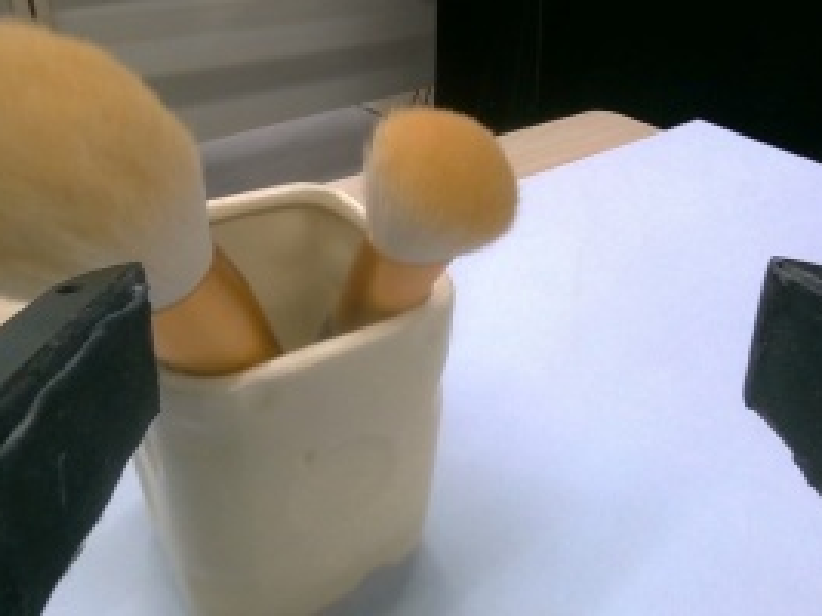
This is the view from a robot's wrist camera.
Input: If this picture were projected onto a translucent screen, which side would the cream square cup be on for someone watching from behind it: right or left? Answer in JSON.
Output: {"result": "right"}
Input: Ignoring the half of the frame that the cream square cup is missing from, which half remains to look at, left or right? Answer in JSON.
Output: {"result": "left"}
